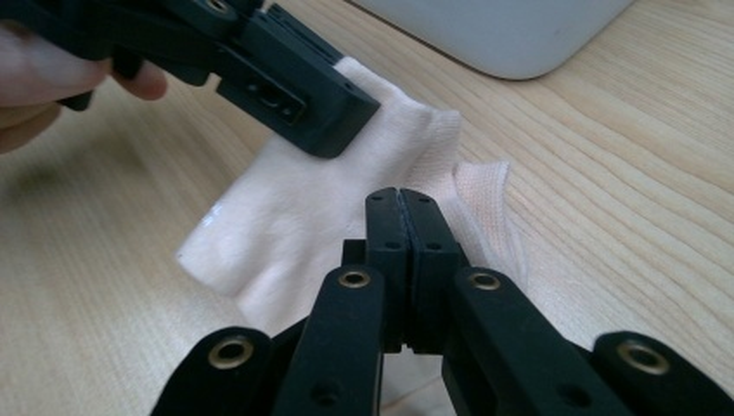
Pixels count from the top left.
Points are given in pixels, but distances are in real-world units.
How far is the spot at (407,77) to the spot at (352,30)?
4.8 centimetres.
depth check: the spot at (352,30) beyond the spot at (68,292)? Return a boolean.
True
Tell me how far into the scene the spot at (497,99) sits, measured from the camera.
17.3 centimetres.
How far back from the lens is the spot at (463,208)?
10.9 centimetres.
